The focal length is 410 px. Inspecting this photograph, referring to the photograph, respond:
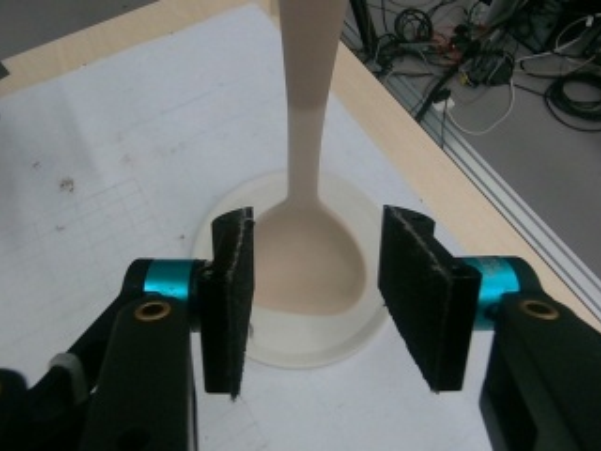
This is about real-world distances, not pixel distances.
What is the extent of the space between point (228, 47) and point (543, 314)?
559mm

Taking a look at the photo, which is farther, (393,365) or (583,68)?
(583,68)

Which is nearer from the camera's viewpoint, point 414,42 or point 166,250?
point 166,250

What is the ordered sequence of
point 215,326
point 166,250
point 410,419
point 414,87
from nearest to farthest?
point 215,326
point 410,419
point 166,250
point 414,87

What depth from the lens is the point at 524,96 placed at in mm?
1363

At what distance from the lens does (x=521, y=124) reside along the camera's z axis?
1.314m

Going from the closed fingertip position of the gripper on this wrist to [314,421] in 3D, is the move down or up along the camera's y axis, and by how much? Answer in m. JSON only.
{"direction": "down", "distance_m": 0.162}

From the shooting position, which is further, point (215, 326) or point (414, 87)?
point (414, 87)

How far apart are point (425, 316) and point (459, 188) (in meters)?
0.425

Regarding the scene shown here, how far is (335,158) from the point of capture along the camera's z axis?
46.4cm

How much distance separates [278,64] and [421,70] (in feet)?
3.340

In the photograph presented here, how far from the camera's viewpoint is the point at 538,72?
1.399 meters

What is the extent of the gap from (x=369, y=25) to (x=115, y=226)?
3.969ft

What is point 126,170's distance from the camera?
0.458 m

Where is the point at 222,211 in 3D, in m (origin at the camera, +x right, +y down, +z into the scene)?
(-0.082, -0.015, 0.423)

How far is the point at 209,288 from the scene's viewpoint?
76mm

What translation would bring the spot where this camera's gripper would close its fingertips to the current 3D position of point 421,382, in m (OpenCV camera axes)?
(0.106, 0.132, 0.259)

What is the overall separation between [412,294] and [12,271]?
0.448 metres

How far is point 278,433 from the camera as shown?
13.75 inches

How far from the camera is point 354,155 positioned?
1.533 ft

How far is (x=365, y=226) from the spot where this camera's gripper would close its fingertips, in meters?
0.315

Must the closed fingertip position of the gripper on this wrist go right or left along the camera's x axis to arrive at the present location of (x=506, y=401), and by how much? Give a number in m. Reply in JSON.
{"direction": "right", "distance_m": 0.032}

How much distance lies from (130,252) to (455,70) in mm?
1293

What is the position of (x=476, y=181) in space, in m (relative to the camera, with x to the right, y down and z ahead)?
(0.509, -0.129, 1.219)

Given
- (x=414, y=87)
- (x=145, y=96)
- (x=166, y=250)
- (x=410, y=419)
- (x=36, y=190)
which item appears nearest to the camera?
(x=410, y=419)

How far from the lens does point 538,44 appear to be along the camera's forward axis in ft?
4.590

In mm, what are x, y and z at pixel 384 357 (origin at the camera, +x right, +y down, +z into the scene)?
(76, 122, 380)
